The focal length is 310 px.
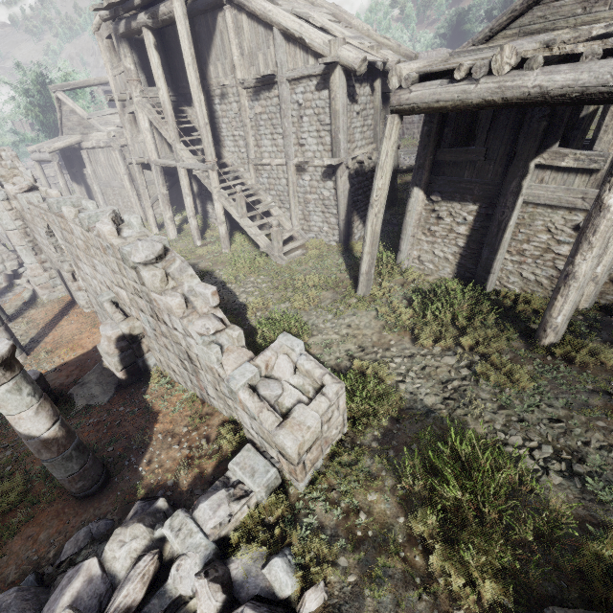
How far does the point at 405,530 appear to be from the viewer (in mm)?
3809

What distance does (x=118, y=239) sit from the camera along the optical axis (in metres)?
6.13

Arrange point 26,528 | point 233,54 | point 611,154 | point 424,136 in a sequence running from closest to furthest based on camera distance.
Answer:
point 26,528, point 611,154, point 424,136, point 233,54

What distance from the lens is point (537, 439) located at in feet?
15.4

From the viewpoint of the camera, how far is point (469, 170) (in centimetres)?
830

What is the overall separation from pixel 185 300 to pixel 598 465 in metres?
6.73

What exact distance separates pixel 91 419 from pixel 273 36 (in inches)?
528

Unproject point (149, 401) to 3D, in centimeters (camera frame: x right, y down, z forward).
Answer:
(-375, 228, 734)

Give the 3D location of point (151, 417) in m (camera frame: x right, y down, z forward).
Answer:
(-3.53, 2.53, 7.00)

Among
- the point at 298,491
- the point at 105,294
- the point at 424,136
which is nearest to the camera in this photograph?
the point at 298,491

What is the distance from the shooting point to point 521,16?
671cm

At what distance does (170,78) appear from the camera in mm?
14789

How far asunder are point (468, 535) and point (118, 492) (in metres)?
5.45

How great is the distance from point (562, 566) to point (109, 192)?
27.6m

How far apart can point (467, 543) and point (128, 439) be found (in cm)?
647

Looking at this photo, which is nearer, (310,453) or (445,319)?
(310,453)

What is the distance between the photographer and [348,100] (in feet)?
35.5

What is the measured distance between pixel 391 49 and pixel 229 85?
273 inches

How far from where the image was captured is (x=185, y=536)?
3992 millimetres

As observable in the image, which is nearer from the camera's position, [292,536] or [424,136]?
[292,536]

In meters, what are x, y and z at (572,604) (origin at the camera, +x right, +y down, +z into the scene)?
(2.59, 2.91, 2.99)

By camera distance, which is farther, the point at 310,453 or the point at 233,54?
the point at 233,54

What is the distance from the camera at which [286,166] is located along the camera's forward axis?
12.8 m
